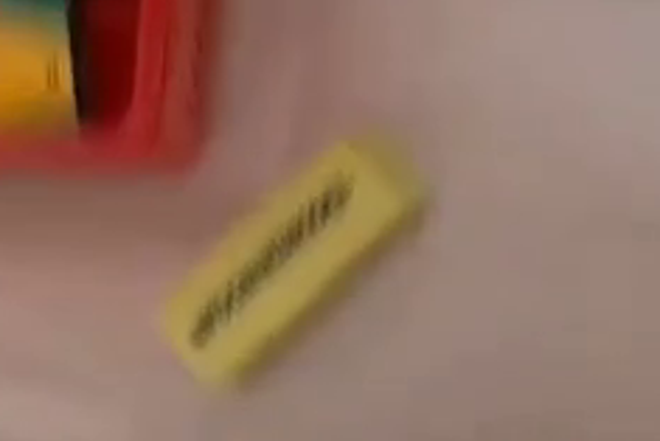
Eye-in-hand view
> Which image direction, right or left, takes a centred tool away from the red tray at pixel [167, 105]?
right
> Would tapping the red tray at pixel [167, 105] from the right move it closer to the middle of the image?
no
